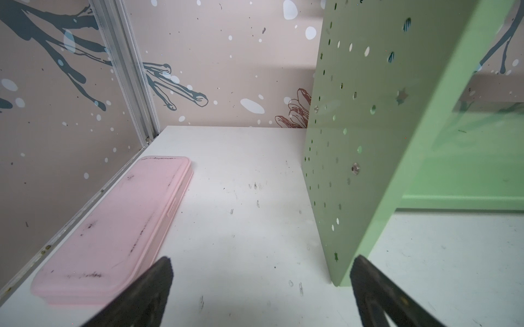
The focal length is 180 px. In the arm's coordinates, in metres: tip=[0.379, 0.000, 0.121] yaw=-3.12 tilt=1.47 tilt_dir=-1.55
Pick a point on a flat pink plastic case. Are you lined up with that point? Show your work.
Flat pink plastic case: pixel (113, 226)
Spot straight below the gripper: below the image
Error right in the image ≈ -0.163 m
Error up in the image ≈ 0.087 m
Image right, in the arm's axes = (cos(yaw), sin(yaw)) = (cos(-3.12), sin(-3.12)) = (-1.000, -0.022)
Image up, in the arm's axes = (-sin(yaw), cos(yaw)) = (0.022, -1.000)
Move = error right × image right + error up × image up = -0.163 × (-1.000, -0.022) + 0.087 × (0.022, -1.000) = (0.165, -0.083) m
New position = tip + move = (0.379, 0.000) + (0.165, -0.083) = (0.544, -0.083) m
Distance to move = √(0.165² + (-0.083)²) = 0.185 m
Lined up (within 0.02 m)? 0.185 ≥ 0.02, so no
